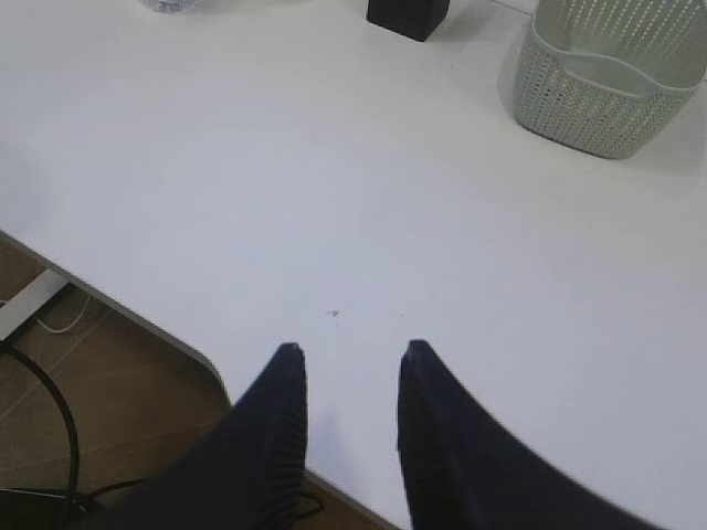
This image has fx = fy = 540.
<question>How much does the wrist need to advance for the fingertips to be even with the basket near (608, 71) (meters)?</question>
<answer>roughly 0.356 m</answer>
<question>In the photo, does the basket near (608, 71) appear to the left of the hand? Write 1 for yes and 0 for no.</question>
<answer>0</answer>
